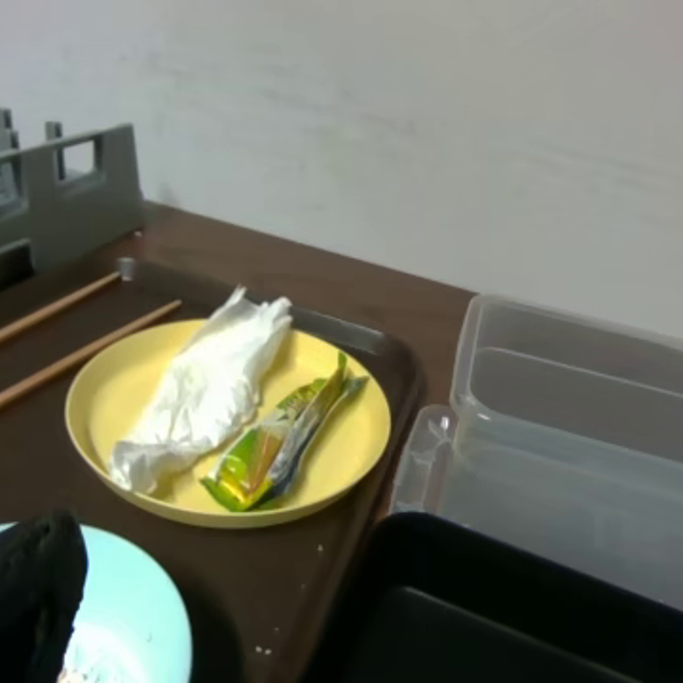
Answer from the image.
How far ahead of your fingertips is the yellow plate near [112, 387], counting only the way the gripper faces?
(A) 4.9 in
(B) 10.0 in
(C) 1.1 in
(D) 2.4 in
B
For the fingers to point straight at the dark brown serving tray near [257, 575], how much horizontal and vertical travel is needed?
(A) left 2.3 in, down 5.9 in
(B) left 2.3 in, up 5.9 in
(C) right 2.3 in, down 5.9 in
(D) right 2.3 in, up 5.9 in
A
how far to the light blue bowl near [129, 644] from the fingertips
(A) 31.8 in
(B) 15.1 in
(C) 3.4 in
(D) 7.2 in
D
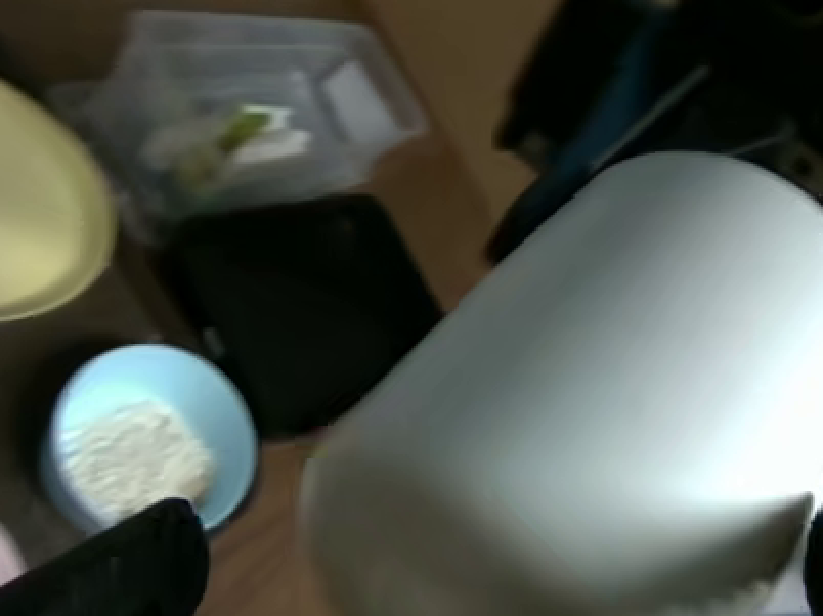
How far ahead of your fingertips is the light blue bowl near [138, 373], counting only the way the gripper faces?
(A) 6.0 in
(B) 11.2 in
B
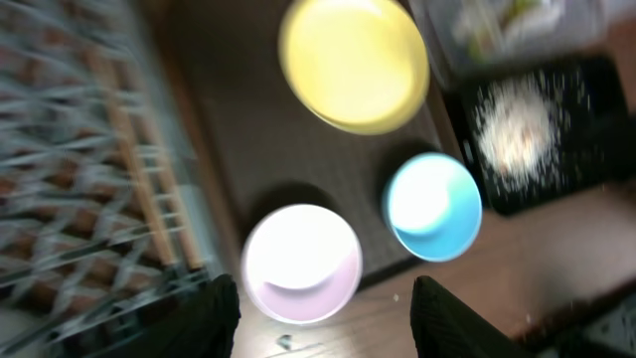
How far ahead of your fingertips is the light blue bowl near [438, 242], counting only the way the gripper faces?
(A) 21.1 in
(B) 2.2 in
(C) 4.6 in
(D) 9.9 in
D
